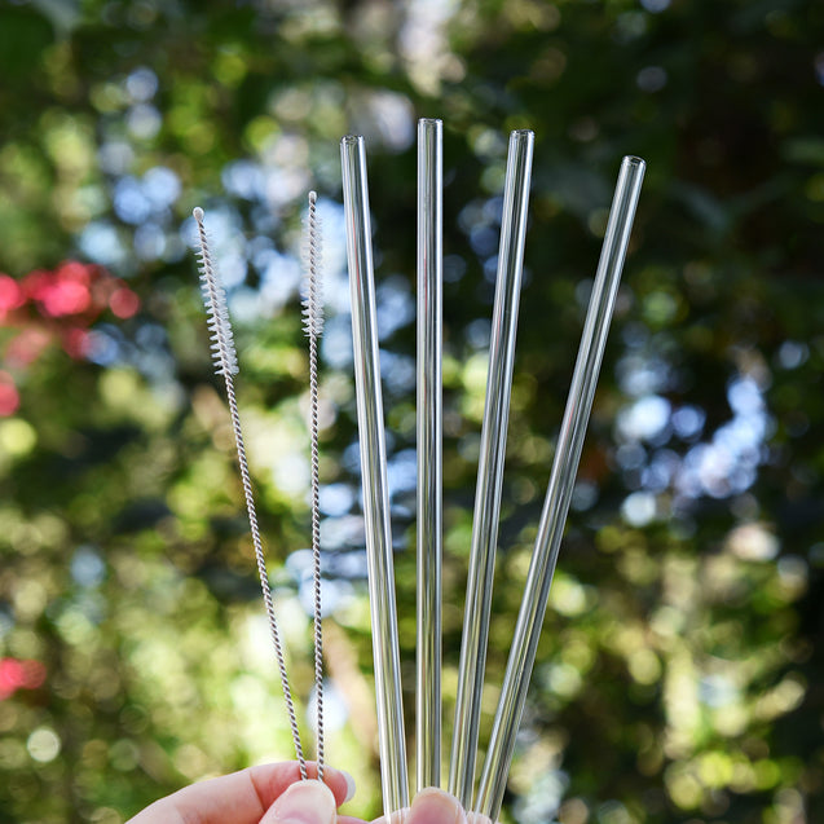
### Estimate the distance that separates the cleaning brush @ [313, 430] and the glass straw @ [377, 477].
About 2 cm, straight-line.

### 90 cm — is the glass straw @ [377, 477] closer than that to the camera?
yes

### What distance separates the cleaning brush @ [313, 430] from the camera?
About 41 cm from the camera.

